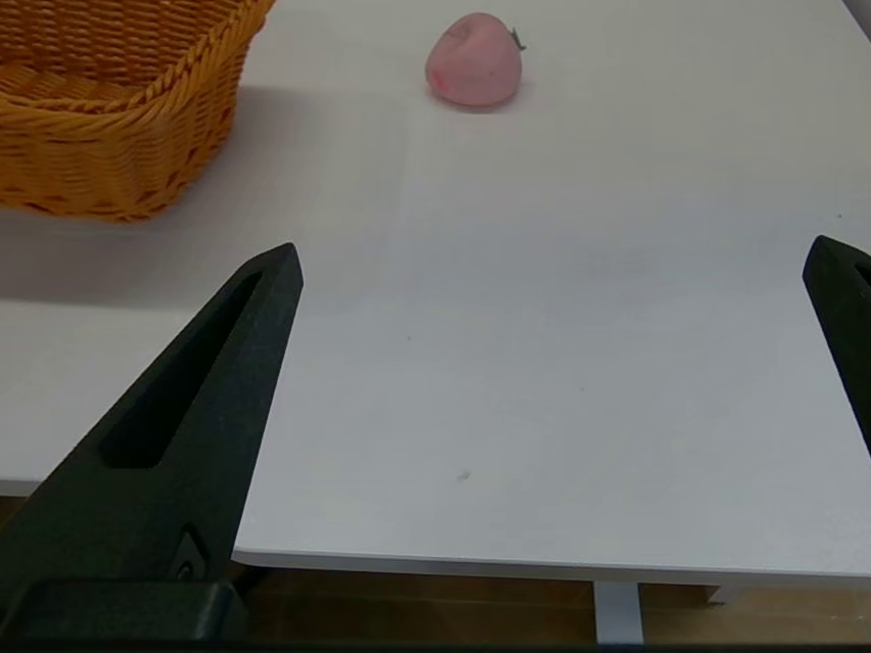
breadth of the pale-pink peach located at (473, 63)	5.7 cm.
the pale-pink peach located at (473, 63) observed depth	39.5 cm.
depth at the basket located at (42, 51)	42.2 cm.
